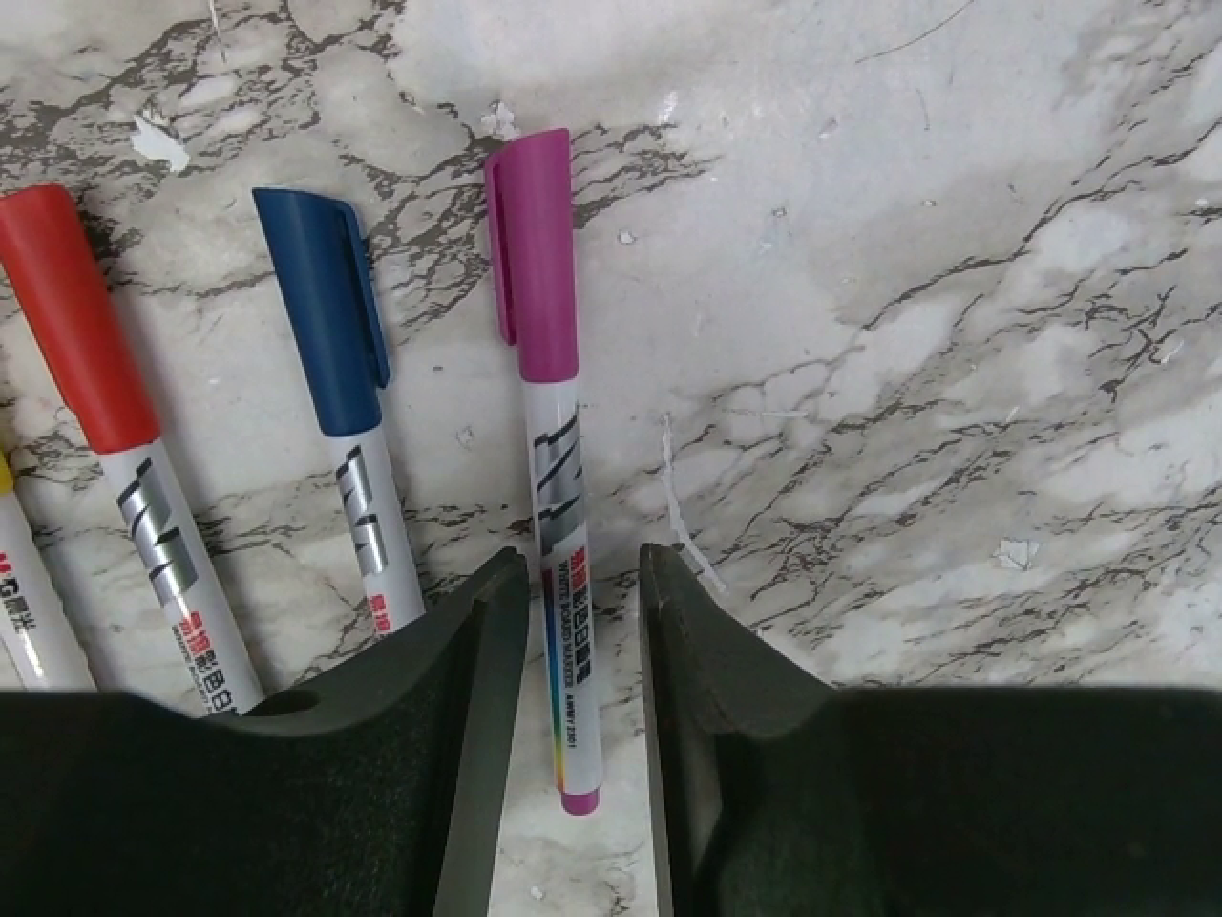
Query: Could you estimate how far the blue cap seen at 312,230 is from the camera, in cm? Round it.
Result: Roughly 12 cm.
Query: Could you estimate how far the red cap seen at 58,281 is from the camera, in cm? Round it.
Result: Roughly 12 cm.
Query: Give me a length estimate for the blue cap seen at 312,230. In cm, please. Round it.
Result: I make the blue cap seen at 312,230 about 4 cm.
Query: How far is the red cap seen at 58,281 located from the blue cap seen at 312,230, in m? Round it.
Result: They're about 0.04 m apart.
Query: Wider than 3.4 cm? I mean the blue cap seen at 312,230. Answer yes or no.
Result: no
